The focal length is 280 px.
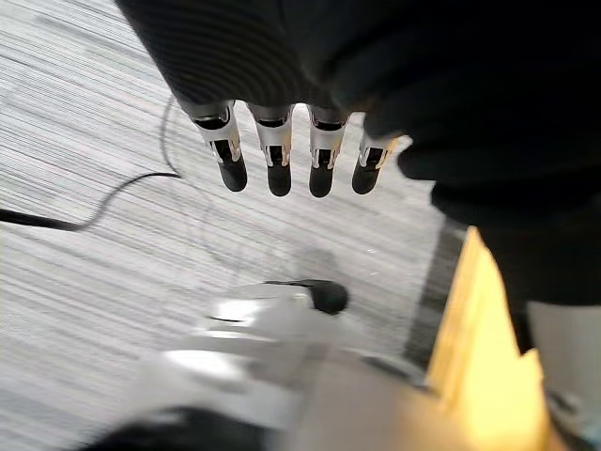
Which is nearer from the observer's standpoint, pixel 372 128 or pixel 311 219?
pixel 372 128

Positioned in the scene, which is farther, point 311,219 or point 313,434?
point 311,219

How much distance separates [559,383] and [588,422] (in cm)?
1.0

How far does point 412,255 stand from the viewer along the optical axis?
0.631m

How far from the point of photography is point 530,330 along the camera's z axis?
7.5 cm

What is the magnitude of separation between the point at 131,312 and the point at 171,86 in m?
0.575

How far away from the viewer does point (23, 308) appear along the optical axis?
0.513 metres

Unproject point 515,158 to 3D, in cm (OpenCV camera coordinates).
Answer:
(3.6, -1.3, 4.9)

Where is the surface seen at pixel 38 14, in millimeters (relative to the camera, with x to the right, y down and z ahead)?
(-592, -484, 605)

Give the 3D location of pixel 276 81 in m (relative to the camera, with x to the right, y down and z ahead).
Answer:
(-0.008, -0.039, 0.073)

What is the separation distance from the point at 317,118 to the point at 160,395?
11.3 cm

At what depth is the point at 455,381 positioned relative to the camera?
1.272 ft

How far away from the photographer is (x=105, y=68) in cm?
60.7

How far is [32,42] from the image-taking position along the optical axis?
59.3 centimetres

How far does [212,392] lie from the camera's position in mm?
83

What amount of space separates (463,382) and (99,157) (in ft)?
2.473

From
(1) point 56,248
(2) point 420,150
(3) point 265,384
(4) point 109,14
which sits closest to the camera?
(2) point 420,150

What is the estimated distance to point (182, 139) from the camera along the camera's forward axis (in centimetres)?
60.7

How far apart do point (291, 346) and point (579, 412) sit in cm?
8.7

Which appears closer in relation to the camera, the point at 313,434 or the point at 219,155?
the point at 313,434

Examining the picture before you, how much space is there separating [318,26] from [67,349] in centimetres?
68.4

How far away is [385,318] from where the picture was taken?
1.972ft

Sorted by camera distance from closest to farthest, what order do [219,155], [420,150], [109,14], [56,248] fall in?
[420,150] → [219,155] → [56,248] → [109,14]
